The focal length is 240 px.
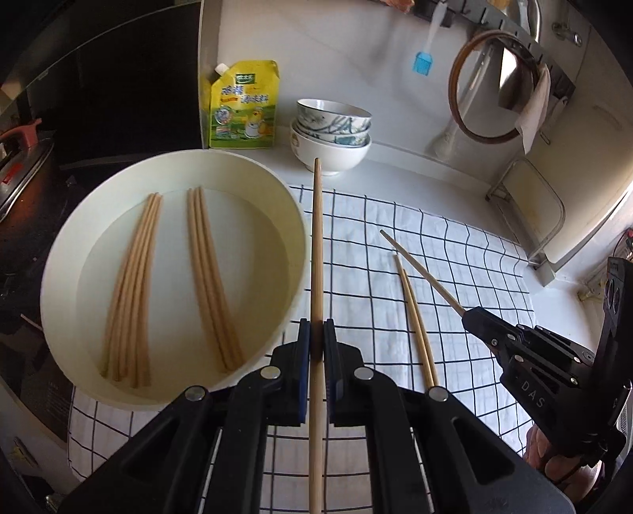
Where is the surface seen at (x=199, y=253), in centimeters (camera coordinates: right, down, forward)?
(-12.3, -1.2, 23.3)

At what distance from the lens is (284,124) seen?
1.311 ft

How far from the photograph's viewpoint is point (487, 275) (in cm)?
33.7

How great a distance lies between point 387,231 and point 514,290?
10.92 inches

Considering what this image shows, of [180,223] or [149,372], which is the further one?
[180,223]

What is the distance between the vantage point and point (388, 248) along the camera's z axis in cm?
32.2

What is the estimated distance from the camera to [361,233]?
1.062 ft

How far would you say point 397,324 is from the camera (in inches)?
10.17

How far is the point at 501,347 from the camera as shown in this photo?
0.121 m

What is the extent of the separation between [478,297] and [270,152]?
43.5cm

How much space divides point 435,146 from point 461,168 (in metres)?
0.095

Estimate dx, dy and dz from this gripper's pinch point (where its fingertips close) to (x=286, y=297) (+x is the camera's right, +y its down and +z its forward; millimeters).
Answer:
(-28, -4, 96)

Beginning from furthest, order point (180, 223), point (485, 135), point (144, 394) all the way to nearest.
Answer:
point (485, 135), point (180, 223), point (144, 394)

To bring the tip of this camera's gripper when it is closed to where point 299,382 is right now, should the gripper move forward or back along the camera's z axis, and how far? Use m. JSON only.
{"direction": "back", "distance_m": 0.056}

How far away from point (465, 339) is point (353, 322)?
0.530 feet

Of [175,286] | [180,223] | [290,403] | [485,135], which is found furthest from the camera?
[485,135]

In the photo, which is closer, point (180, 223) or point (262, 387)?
point (262, 387)

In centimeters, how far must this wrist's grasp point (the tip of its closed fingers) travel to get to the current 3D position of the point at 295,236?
11.8

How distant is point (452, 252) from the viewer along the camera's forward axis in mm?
345

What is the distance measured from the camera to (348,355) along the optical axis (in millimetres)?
89

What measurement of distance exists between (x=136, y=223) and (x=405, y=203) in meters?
0.418

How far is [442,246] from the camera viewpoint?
34.6cm

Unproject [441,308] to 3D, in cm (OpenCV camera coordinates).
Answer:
(16.4, 5.7, 28.3)

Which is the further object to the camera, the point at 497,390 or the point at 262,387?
the point at 497,390

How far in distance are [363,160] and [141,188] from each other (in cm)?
40.1

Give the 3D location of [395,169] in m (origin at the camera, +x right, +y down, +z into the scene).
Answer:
(0.166, -0.201, 0.461)

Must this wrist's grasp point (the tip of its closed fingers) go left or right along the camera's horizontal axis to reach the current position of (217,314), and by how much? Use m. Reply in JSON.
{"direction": "left", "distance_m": 0.089}
